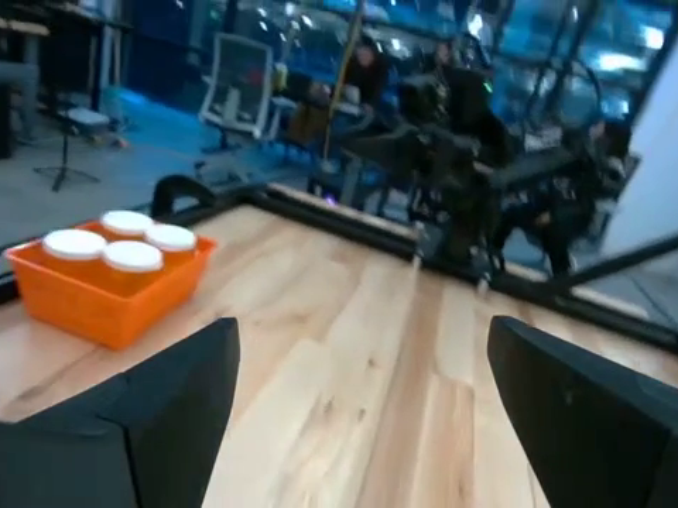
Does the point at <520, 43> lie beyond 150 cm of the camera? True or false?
True.
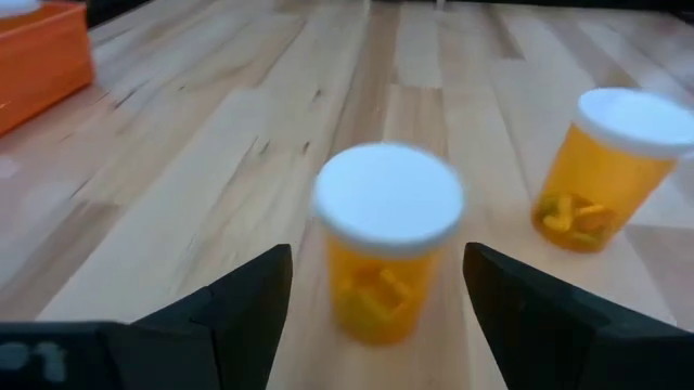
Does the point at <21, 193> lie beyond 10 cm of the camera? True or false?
True.
